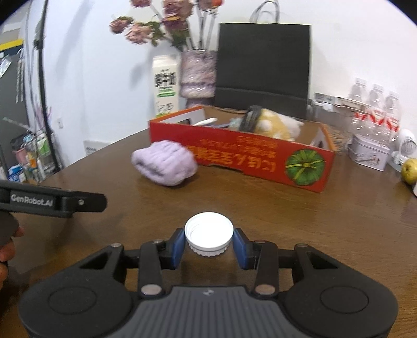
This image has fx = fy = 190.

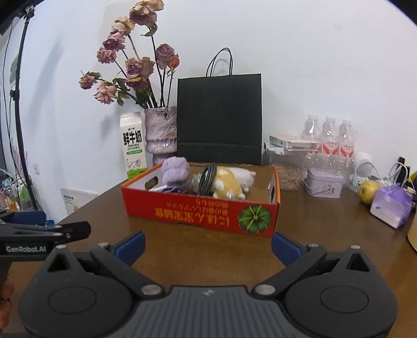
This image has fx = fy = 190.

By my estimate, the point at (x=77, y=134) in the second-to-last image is 41.7 inches from the camera.
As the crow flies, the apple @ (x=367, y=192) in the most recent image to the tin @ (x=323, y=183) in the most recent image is 5.5 inches.
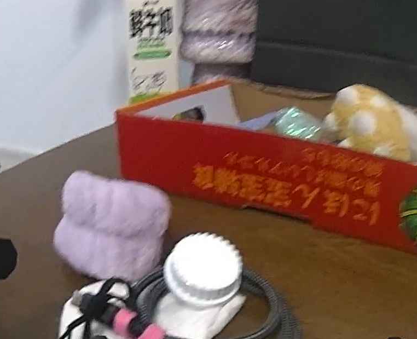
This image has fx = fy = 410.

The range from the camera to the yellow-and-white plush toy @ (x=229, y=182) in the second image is 14.7 inches.
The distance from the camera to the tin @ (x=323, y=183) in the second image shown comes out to 18.3 inches.
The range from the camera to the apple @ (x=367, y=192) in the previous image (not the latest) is 15.5 inches.
